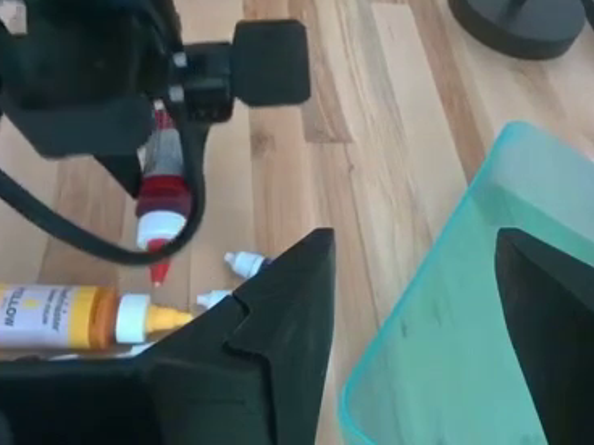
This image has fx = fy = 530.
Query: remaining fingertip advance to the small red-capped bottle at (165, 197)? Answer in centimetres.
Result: 18.2
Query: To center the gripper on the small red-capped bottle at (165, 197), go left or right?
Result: left
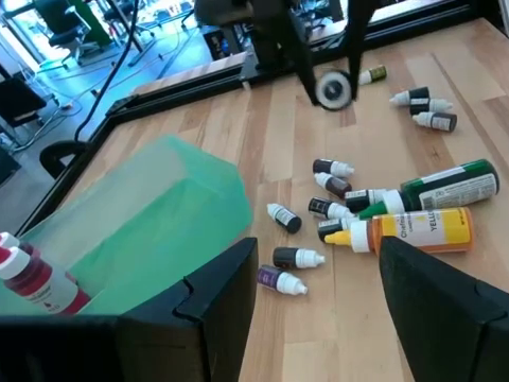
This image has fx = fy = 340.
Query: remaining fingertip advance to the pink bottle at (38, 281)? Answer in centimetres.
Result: 17.8
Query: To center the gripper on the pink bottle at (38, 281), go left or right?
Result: left
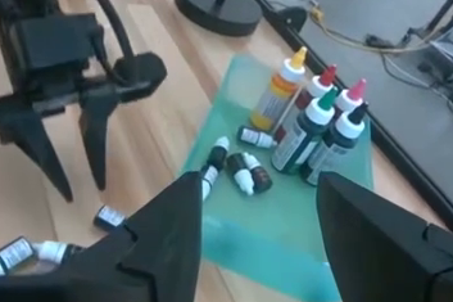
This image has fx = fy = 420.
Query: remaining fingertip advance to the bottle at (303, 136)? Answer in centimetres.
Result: 31.6
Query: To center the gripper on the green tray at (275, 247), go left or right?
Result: right
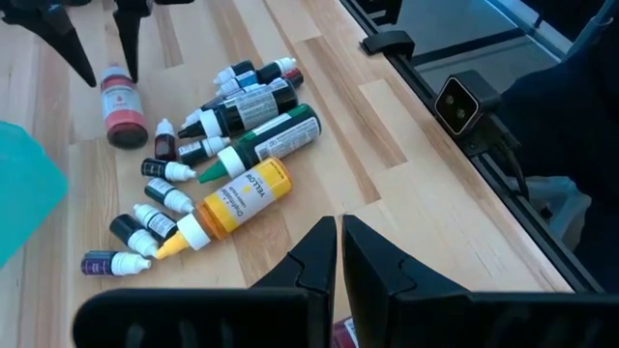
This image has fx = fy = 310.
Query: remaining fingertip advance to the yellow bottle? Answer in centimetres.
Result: 12.3
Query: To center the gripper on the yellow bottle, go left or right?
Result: left
